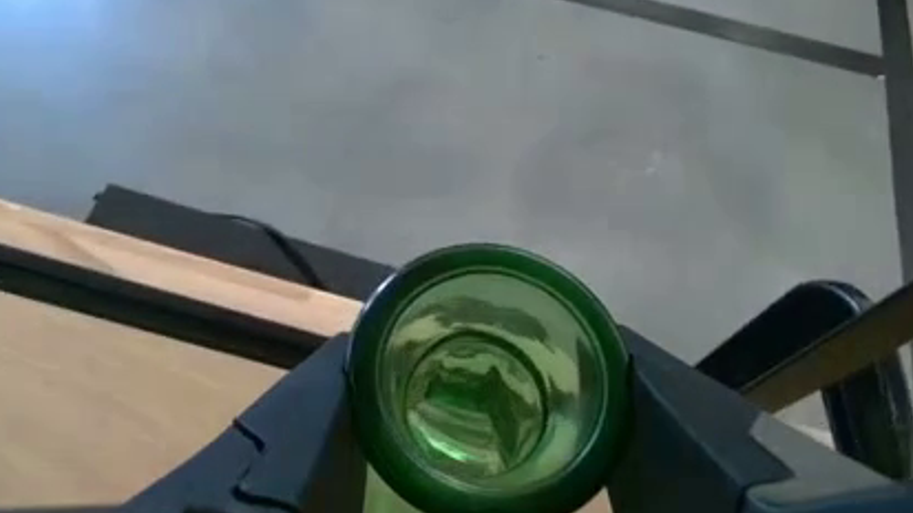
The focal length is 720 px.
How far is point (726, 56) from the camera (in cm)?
161.7
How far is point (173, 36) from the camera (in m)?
1.51
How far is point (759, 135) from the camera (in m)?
1.50
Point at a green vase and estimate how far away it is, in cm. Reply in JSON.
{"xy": [487, 357], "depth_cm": 9.7}
